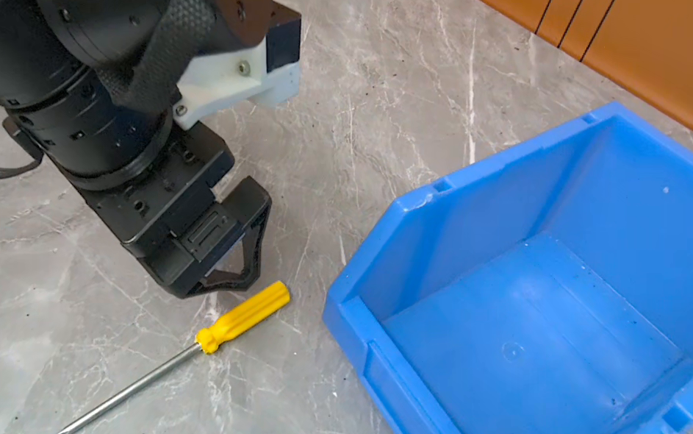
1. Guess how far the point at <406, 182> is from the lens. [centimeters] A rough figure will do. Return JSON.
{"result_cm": 46}
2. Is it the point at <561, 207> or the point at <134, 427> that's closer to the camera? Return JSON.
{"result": "point at <134, 427>"}
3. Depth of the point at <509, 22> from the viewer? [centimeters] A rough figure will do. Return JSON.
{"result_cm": 70}
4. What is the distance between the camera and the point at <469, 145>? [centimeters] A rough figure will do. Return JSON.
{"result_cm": 51}
